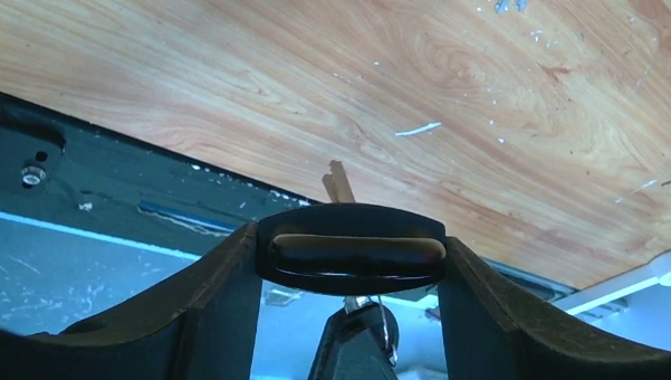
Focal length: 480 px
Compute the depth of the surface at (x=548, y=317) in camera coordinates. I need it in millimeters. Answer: I'd say 81 millimeters.
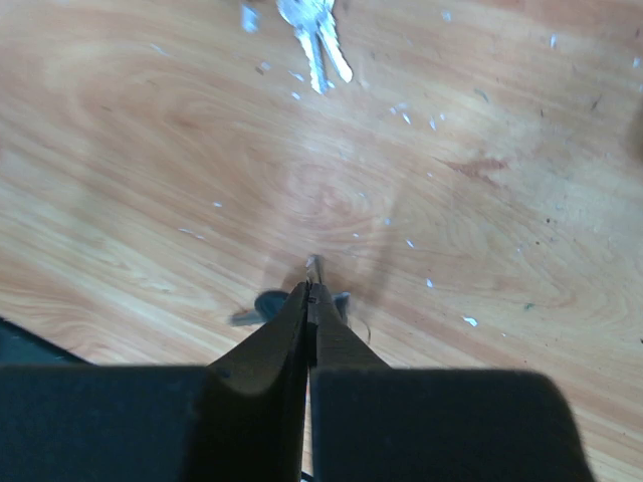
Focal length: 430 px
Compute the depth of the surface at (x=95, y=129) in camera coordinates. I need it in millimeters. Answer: I'd say 220 millimeters.
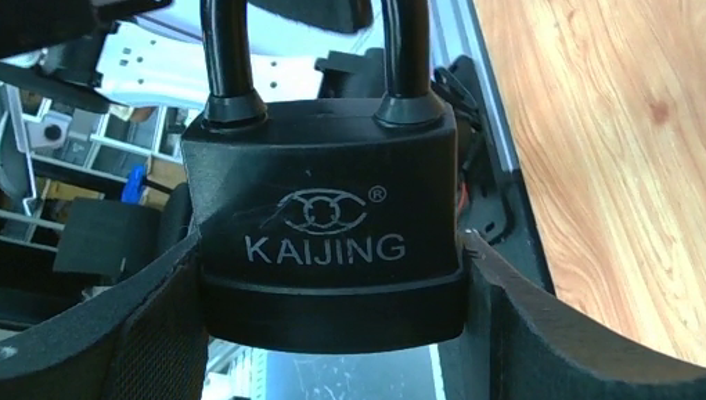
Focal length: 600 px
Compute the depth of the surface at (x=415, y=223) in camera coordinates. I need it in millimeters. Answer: I'd say 112 millimeters.
